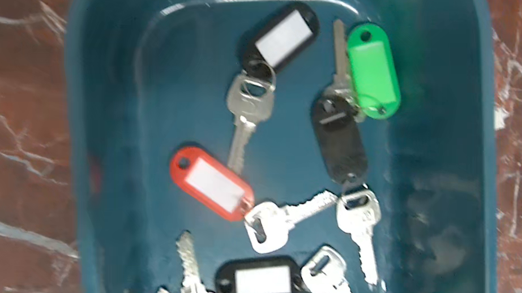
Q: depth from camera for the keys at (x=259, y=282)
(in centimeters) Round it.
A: Approx. 21 cm.
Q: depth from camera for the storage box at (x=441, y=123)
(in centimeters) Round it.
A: Approx. 18 cm.
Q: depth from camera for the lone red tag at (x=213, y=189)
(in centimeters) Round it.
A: Approx. 20 cm.
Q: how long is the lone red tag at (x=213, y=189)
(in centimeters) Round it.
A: Approx. 5 cm.
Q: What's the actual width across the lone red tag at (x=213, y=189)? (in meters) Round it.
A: Approx. 0.02 m.
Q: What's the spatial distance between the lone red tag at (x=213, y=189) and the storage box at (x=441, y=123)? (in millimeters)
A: Approx. 116 mm.
